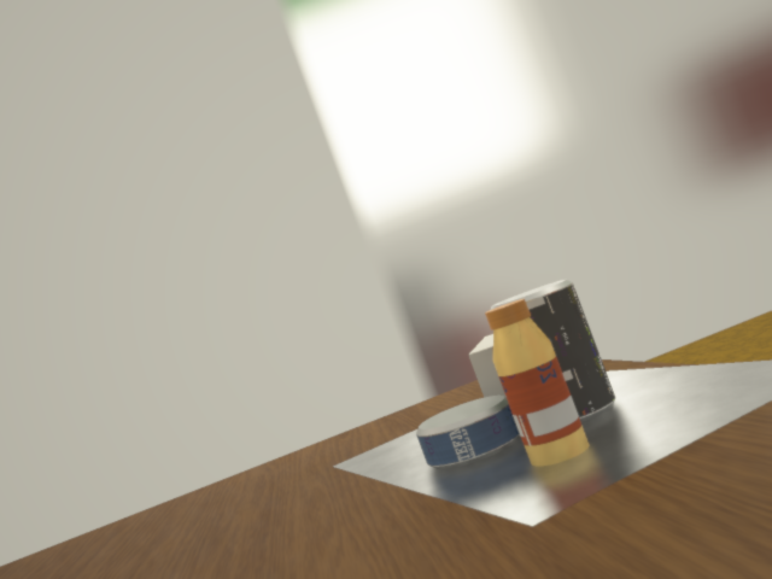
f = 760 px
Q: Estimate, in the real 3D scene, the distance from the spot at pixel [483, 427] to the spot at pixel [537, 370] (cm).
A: 10.3 centimetres
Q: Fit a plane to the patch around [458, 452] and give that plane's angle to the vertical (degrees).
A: 0°
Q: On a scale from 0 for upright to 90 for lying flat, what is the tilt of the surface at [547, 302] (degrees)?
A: 1°
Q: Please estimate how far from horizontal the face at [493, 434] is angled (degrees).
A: 90°
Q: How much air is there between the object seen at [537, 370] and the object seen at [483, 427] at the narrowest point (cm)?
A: 5.3 centimetres
